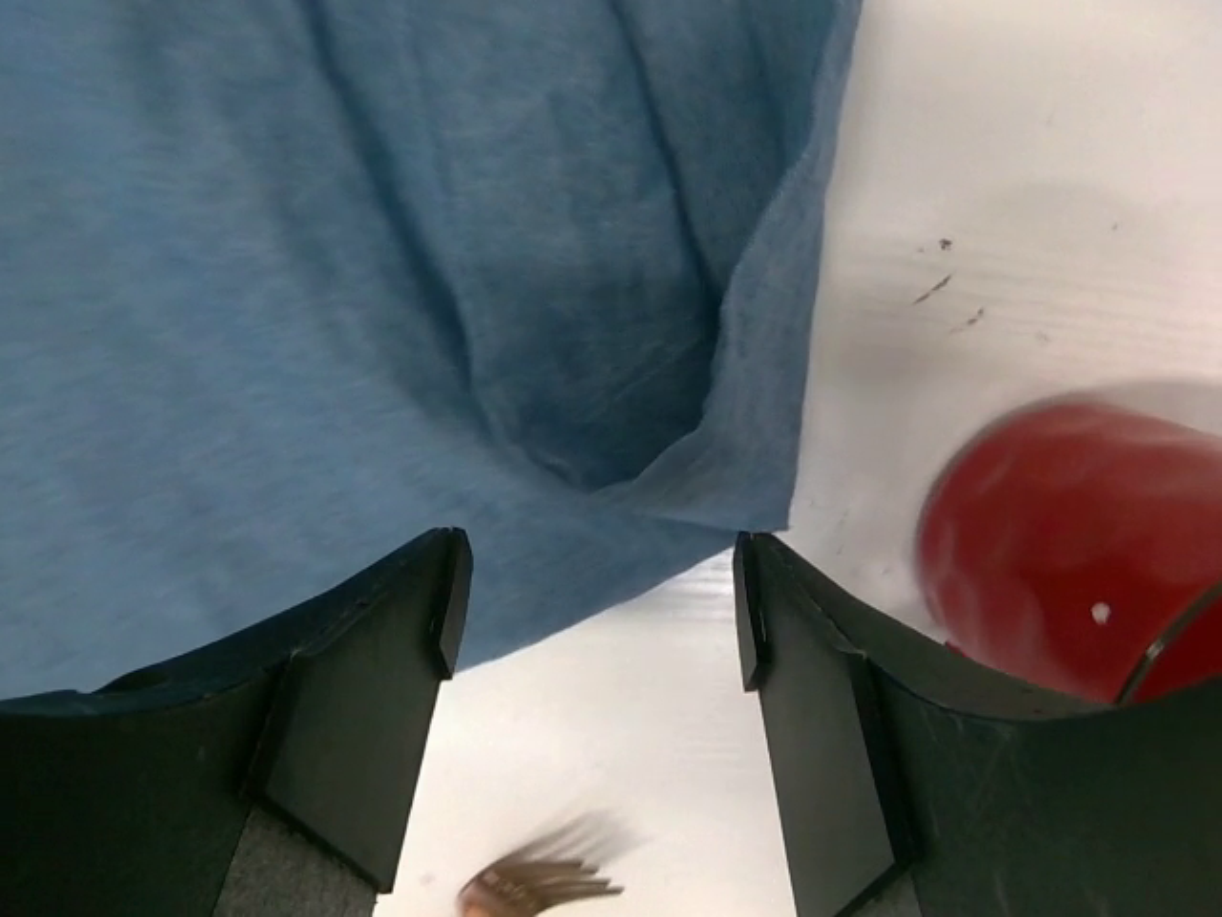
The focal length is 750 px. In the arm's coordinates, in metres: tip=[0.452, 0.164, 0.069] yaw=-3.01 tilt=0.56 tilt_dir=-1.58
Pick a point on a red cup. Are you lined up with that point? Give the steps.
Red cup: pixel (1070, 545)
Spot straight below the gripper: (590, 470)
Error right in the image ≈ 0.100 m
Error up in the image ≈ -0.003 m
Image right, in the arm's axes = (cos(yaw), sin(yaw)) = (cos(-3.01), sin(-3.01)) = (-0.991, -0.131)
Image up, in the arm's axes = (-sin(yaw), cos(yaw)) = (0.131, -0.991)
Move = error right * image right + error up * image up = 0.100 * (-0.991, -0.131) + (-0.003) * (0.131, -0.991) = (-0.099, -0.010) m
New position = tip + move = (0.452, 0.164) + (-0.099, -0.010) = (0.353, 0.154) m
Length of the move = sqrt((-0.099)^2 + (-0.010)^2) = 0.100 m
Lined up (within 0.02 m)? 0.100 >= 0.02, so no
